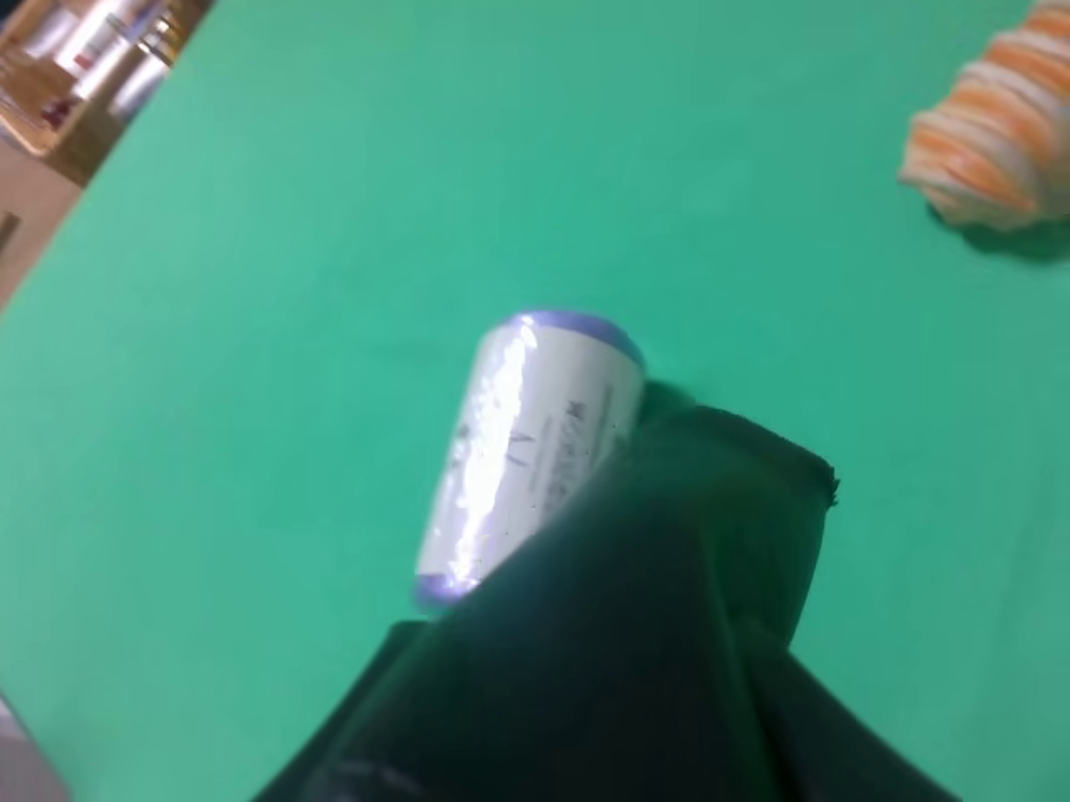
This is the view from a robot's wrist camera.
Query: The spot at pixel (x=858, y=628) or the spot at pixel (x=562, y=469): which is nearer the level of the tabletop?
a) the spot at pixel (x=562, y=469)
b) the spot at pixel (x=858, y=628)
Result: b
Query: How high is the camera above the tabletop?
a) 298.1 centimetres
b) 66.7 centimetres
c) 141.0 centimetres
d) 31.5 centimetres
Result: d
